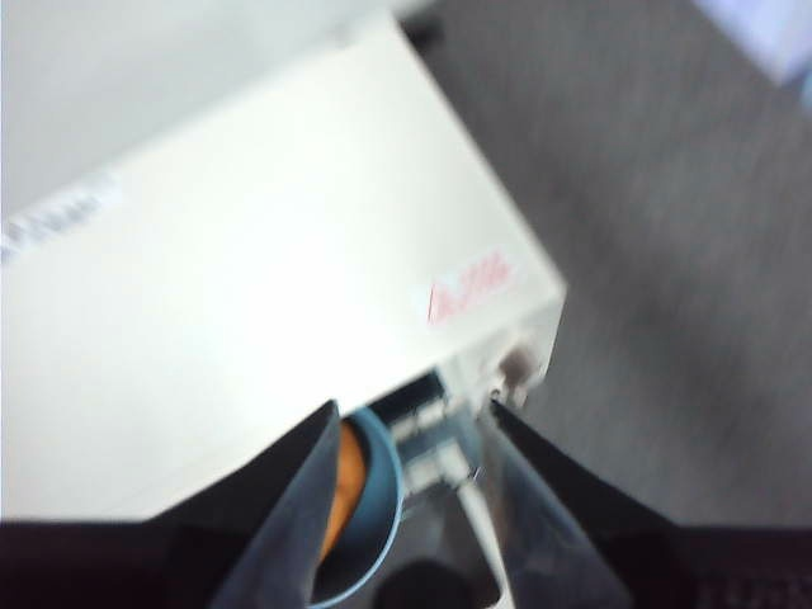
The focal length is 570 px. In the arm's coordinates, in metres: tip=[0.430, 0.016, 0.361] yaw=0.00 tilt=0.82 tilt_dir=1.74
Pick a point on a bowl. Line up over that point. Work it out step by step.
Bowl: at (381, 482)
Where the gripper would land: (464, 489)
Gap right in the picture ≈ -0.059 m
Gap up in the picture ≈ 0.016 m
Picture right, in the arm's axes = (cos(yaw), sin(yaw)) = (cos(0.00), sin(0.00)) = (1.000, 0.000)
Picture up, in the arm's axes = (-sin(yaw), cos(yaw)) = (0.000, 1.000)
Move = gap right · picture right + gap up · picture up = -0.059 · (1.000, 0.000) + 0.016 · (0.000, 1.000) = (-0.059, 0.016) m
Target = tip + move = (0.430, 0.016) + (-0.059, 0.016) = (0.371, 0.032) m
Length of the move = √((-0.059)² + 0.016²) = 0.061 m
Lined up to begin with (within 0.02 m)? 0.061 ≥ 0.02, so no
